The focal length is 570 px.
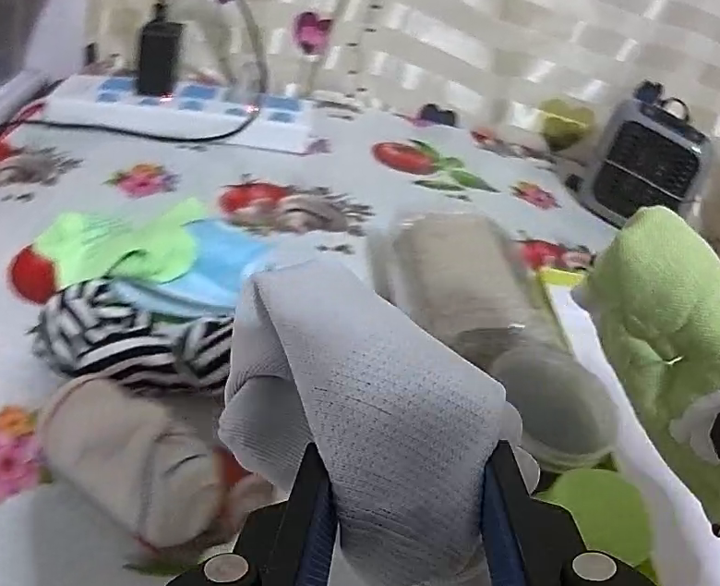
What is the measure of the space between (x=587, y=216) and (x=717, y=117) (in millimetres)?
282

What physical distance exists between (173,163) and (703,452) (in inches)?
16.96

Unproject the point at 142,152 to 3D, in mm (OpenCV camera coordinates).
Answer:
(-188, -121, 456)

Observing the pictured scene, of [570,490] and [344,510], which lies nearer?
[344,510]

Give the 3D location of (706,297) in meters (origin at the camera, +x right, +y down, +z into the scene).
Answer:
(0.101, 0.001, 0.145)

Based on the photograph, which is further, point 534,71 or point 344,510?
point 534,71

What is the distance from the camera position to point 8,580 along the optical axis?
0.595ft

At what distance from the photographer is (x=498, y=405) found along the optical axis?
115 millimetres

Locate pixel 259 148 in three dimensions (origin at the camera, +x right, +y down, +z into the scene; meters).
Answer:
(-0.092, -0.131, 0.501)

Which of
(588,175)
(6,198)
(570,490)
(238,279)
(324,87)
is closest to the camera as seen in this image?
(570,490)

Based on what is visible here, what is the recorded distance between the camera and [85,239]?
325mm

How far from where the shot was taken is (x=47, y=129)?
45.6 cm

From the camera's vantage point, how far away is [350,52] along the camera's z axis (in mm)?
583

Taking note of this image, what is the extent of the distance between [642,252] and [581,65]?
53.3cm

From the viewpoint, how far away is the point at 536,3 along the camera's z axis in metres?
0.538

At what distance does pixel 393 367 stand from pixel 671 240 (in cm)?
9.9

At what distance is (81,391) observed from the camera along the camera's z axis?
21.5 cm

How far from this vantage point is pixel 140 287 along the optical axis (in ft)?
1.007

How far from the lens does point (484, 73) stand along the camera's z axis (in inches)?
23.46

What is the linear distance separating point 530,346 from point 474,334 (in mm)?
29

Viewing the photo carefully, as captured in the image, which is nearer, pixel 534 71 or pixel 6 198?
pixel 6 198

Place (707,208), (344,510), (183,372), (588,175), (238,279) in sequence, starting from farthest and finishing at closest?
(707,208), (588,175), (238,279), (183,372), (344,510)

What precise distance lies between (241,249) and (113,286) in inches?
3.16
